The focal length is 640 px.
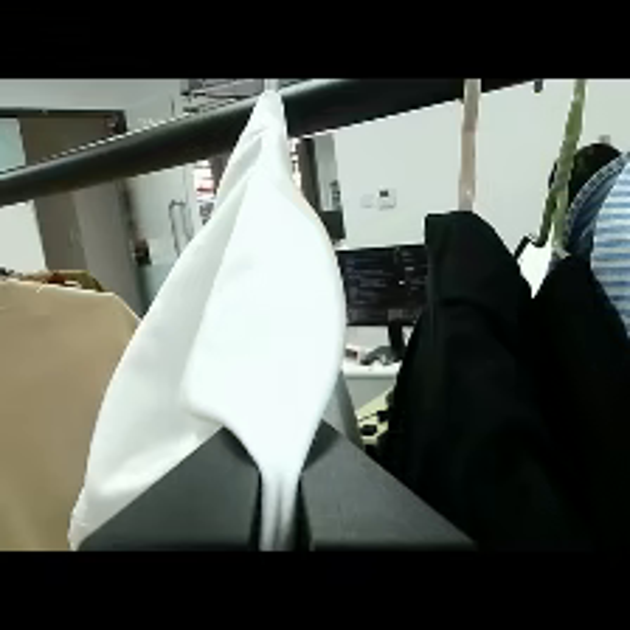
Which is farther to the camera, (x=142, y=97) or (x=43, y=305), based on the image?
(x=142, y=97)

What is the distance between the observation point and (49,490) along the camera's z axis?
69.5cm

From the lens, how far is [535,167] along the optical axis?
433.1cm

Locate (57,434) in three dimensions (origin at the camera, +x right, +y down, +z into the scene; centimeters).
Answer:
(-23.7, 9.3, 70.9)

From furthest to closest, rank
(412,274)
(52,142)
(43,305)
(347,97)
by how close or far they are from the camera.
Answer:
(52,142) > (412,274) > (43,305) > (347,97)

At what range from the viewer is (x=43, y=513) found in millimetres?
683

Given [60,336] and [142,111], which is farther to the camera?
[142,111]

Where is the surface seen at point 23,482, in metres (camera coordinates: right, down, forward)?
(-0.262, 0.139, 0.679)

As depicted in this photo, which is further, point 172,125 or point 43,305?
point 43,305

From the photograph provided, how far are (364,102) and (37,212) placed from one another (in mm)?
5823

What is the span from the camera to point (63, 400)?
716mm

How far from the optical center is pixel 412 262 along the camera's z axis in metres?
3.50

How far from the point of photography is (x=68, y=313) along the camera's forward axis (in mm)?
721

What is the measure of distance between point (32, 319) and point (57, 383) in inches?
3.01

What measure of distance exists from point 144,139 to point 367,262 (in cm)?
326.6

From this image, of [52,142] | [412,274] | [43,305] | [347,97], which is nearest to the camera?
[347,97]

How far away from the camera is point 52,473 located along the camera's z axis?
2.295 ft

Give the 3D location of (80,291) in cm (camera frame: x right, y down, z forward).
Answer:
(-22.2, -6.7, 73.9)

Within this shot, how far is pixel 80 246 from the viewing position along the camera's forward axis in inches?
232.77

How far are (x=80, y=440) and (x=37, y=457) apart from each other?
0.164ft

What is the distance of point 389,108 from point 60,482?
531 mm

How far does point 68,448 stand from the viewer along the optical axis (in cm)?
71.4

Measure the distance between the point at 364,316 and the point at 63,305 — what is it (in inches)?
120.99
